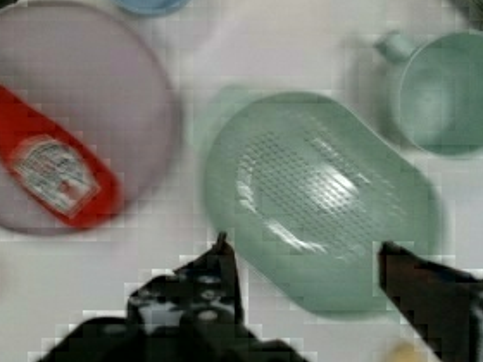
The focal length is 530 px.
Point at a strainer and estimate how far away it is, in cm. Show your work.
Position in the image: (316, 190)
Edges: (257, 270), (376, 135)
Apparent span = sqrt((376 - 257)^2 + (270 - 135)^2) = 180 px
Physical span: about 17.9 cm
Distance = focal length * physical span / apparent span = 530 * 17.9 / 180 = 52.7 cm
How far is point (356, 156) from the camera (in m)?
0.535
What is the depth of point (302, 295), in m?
0.527
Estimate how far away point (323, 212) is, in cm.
54.2
